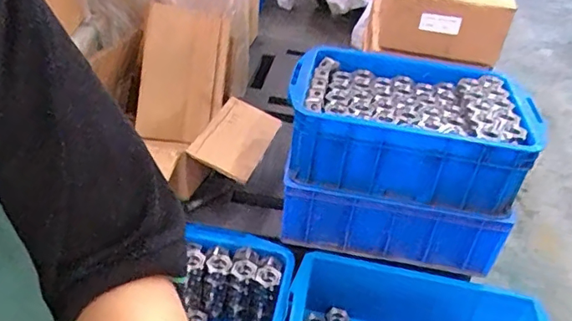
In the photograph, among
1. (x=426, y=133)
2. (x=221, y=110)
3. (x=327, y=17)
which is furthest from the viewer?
(x=327, y=17)

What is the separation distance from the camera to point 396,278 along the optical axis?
0.989 m

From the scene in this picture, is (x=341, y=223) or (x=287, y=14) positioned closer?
(x=341, y=223)

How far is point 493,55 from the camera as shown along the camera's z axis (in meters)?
1.112

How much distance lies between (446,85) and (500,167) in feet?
0.848

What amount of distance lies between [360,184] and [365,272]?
197 millimetres

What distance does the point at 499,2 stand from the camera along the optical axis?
1124 mm

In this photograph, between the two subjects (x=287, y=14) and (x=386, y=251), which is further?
(x=287, y=14)

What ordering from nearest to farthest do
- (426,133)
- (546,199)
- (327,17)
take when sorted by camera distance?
(426,133) < (546,199) < (327,17)

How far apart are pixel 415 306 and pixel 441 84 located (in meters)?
0.450

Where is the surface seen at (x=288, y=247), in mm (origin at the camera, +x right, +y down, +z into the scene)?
(4, 168, 996)

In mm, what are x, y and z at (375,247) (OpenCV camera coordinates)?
(172, 166, 984)

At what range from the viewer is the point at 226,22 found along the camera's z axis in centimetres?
124.0

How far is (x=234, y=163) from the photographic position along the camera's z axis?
3.336 feet

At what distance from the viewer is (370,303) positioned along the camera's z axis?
1.030 meters

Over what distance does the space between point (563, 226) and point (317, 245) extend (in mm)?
869

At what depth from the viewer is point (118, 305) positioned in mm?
285

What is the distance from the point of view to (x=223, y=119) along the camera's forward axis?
3.764ft

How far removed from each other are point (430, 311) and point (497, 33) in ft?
1.925

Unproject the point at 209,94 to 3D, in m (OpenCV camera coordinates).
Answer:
(-0.179, -0.153, 1.200)

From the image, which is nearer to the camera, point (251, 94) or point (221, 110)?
point (221, 110)

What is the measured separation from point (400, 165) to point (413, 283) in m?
0.257

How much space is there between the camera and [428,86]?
104.4 cm
